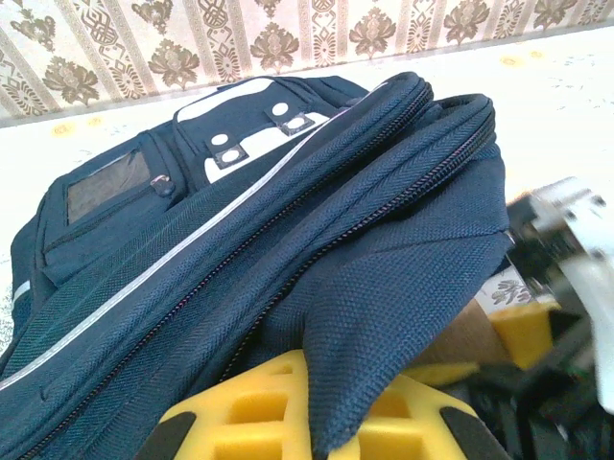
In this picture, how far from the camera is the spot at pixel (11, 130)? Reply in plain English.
That's 19.3 inches.
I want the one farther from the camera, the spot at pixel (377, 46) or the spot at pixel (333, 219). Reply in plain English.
The spot at pixel (377, 46) lies farther out.
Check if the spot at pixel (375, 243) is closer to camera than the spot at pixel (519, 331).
Yes.
